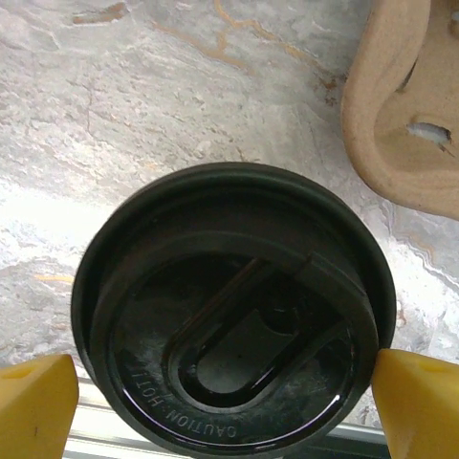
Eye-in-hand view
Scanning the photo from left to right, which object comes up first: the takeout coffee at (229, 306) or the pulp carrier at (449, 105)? the takeout coffee
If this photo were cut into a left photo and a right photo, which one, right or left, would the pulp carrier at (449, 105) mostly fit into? right
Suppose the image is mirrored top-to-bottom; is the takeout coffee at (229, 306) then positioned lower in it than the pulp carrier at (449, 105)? no
